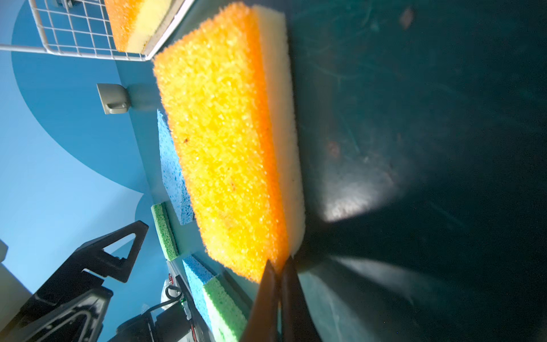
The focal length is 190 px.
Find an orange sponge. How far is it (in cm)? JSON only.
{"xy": [223, 73], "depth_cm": 7.0}
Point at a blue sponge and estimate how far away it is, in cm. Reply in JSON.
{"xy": [175, 188], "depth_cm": 22.2}
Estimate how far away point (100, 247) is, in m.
0.223
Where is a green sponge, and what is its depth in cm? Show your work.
Pixel: (168, 242)
Edges: (156, 204), (173, 259)
Size in the image = √((173 - 156)² + (259 - 204)²) = 58 px
Real size ≈ 11.5 cm
Depth = focal length · real size / size in the image = 190 · 11.5 / 58 = 37.7 cm
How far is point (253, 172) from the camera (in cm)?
7.3
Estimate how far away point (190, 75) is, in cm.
8.3
